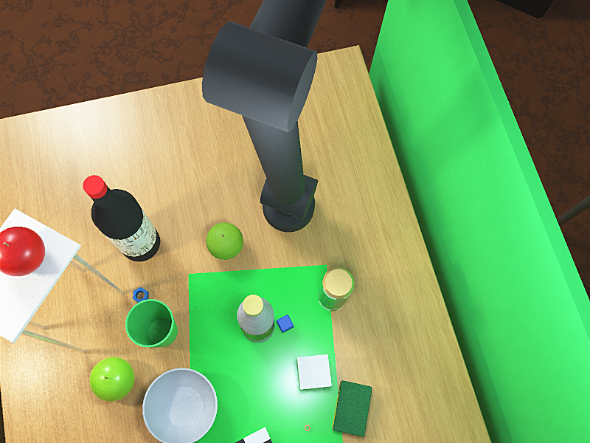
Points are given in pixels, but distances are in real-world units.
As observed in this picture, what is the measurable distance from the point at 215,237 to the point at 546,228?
0.56 meters

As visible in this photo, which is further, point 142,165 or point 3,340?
point 142,165

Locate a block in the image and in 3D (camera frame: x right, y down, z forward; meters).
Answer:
(313, 372), at (0.032, 0.259, 1.012)

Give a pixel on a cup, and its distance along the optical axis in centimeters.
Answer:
(151, 324), 108.0 centimeters

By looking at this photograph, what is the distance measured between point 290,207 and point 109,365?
41.0 cm

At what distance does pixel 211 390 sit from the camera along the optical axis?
1.02 m

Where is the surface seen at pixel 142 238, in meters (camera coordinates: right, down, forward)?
(-0.264, 0.029, 1.022)

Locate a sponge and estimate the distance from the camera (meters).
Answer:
[352, 408], 1.022 meters

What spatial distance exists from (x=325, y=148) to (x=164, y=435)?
0.62 meters

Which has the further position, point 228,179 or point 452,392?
point 228,179

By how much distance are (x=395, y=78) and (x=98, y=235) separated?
2.248ft

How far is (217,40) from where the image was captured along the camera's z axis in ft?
1.69

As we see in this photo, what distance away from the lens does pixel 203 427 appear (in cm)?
100.8

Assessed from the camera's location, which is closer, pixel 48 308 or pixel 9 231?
pixel 9 231

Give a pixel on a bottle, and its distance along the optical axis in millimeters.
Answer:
[256, 319], 903 millimeters

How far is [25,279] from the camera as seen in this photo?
2.618ft

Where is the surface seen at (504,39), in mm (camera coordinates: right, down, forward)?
(761, -661, 2141)

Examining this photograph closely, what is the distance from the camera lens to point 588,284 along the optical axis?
1.86 meters

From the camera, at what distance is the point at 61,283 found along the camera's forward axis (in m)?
1.10

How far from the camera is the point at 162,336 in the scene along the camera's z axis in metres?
1.07

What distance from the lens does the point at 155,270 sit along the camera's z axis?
1116mm
